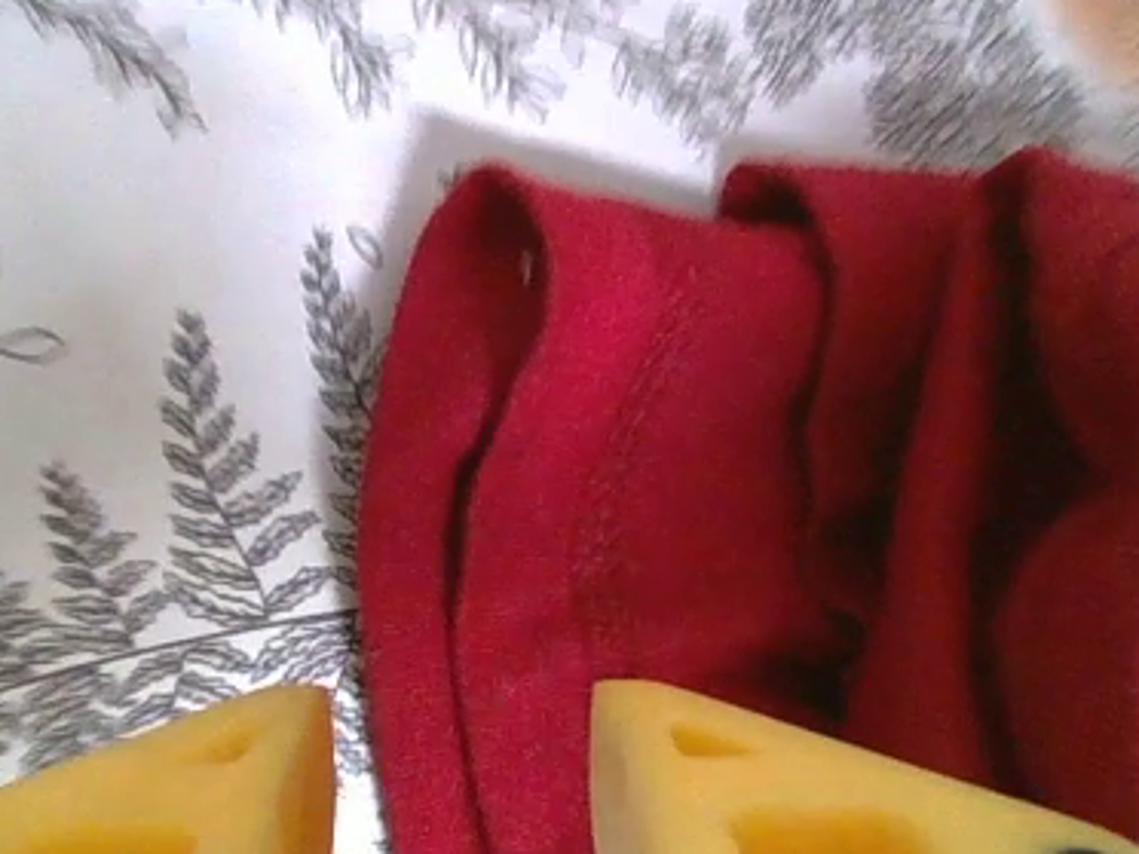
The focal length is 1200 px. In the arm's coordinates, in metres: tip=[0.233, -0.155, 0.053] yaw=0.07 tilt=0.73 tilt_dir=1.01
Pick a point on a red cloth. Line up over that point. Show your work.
Red cloth: at (999, 479)
Spot straight below the gripper: (285, 654)
Gap right in the picture ~ 0.076 m
Gap up in the picture ~ 0.018 m
Picture right, in the arm's axes = (cos(yaw), sin(yaw)) = (cos(0.07), sin(0.07)) = (0.998, 0.070)
Picture up, in the arm's axes = (-sin(yaw), cos(yaw)) = (-0.070, 0.998)
Move = gap right * picture right + gap up * picture up = 0.076 * (0.998, 0.070) + 0.018 * (-0.070, 0.998) = (0.075, 0.023) m
Goal = tip + move = (0.233, -0.155) + (0.075, 0.023) = (0.308, -0.132) m
Distance to move = sqrt(0.075**2 + 0.023**2) = 0.078 m
Lined up to begin with (within 0.02 m)? 0.078 >= 0.02, so no
